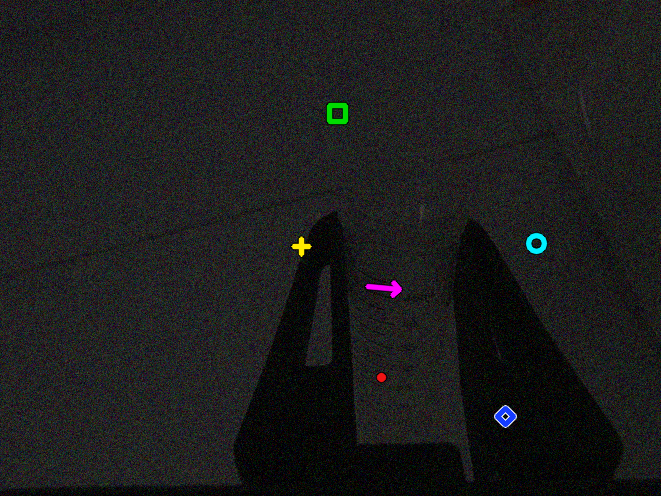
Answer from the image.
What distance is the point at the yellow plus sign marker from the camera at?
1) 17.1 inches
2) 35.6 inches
1)
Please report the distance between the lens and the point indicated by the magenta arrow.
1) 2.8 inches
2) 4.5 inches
2)
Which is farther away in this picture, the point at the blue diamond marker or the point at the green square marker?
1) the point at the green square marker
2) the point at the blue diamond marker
1)
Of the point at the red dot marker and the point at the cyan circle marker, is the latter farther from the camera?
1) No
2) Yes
2)
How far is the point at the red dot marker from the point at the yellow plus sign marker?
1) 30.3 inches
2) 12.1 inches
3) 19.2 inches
2)
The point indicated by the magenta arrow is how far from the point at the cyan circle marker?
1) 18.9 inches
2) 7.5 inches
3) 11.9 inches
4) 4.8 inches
3)
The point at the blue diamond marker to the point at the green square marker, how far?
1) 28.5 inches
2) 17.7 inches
2)
